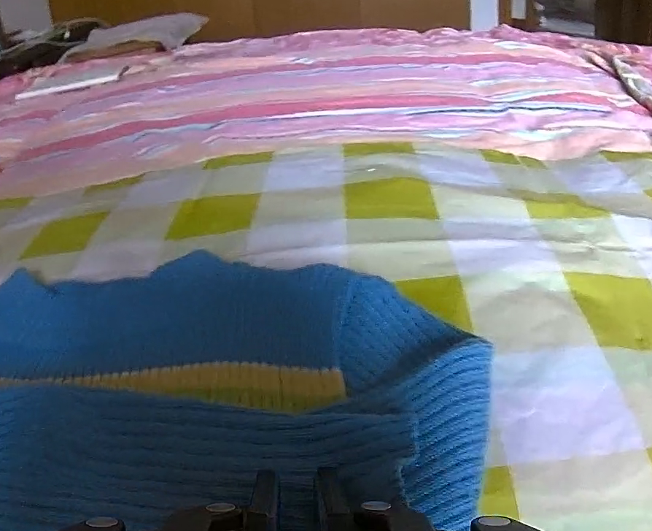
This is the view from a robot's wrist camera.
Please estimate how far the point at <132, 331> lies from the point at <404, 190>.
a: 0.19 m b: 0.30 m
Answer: a
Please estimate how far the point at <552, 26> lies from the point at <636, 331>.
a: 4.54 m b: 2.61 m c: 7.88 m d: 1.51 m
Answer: a
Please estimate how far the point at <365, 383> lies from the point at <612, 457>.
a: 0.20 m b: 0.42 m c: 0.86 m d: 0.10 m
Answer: d
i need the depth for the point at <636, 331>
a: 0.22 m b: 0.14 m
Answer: a
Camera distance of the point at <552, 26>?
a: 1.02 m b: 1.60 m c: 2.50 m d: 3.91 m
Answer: d
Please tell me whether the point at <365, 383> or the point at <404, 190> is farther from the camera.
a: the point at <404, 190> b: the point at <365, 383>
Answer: a
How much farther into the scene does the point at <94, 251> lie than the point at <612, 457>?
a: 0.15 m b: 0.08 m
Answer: a
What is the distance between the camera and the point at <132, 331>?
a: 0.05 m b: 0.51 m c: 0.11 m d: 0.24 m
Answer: d
